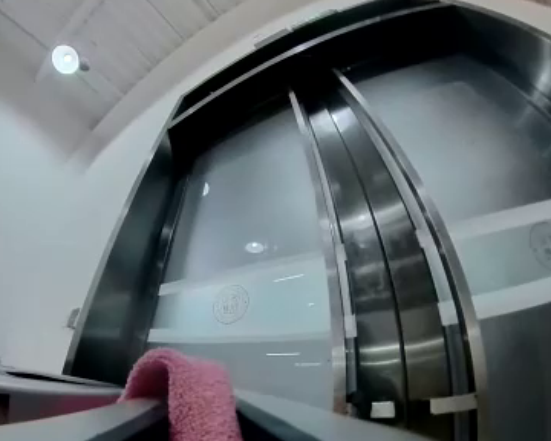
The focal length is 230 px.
the point at (x=225, y=362) depth value (inches) = 21.6
the point at (x=14, y=271) range from camera (inches) = 72.5
camera proximity the point at (x=395, y=372) vs the point at (x=404, y=300) = point at (x=395, y=372)
camera depth of the point at (x=16, y=123) (inches) = 94.5
depth at the point at (x=83, y=334) (inches) = 21.3
depth reading for the point at (x=195, y=178) (inches) = 49.6
the point at (x=14, y=271) → the point at (x=225, y=362) length (inches) = 143.2
